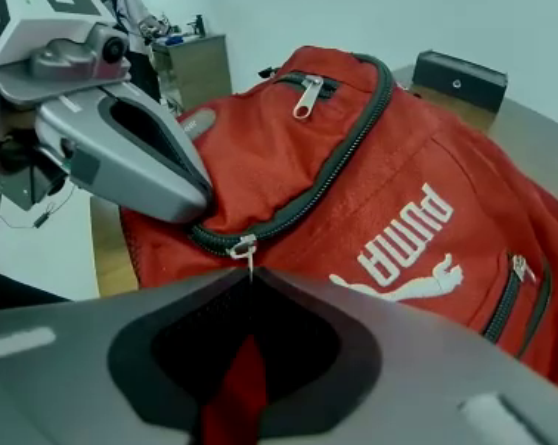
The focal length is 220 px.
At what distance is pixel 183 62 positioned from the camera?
1.258 meters

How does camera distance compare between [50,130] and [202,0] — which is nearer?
[50,130]

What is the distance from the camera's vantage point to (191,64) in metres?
1.302

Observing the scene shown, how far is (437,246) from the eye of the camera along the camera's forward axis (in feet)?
0.380

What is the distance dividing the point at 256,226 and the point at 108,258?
0.483 feet

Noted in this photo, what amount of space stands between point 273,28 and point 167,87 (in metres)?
1.272

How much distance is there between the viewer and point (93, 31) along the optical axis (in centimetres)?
7.5

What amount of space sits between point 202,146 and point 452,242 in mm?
185

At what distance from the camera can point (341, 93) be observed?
155mm

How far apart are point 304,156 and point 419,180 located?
0.253ft

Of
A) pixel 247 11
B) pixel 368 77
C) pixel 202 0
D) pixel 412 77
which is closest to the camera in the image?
pixel 368 77

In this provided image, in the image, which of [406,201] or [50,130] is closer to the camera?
[50,130]

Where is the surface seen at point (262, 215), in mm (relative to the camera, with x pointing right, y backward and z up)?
(-10, -139, 4)

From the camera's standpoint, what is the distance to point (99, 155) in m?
0.082

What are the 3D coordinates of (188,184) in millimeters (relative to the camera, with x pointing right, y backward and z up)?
(-50, -116, 19)

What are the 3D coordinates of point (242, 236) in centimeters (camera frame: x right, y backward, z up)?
(-2.2, -13.6, -0.9)

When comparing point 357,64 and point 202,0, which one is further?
point 202,0

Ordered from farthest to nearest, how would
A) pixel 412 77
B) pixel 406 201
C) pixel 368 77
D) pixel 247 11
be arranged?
1. pixel 247 11
2. pixel 412 77
3. pixel 368 77
4. pixel 406 201

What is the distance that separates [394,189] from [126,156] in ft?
0.504

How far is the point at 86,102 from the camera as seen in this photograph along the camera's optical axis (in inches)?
3.32

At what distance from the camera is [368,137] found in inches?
5.70

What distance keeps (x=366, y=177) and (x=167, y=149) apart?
134 mm

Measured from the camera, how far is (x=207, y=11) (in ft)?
3.989
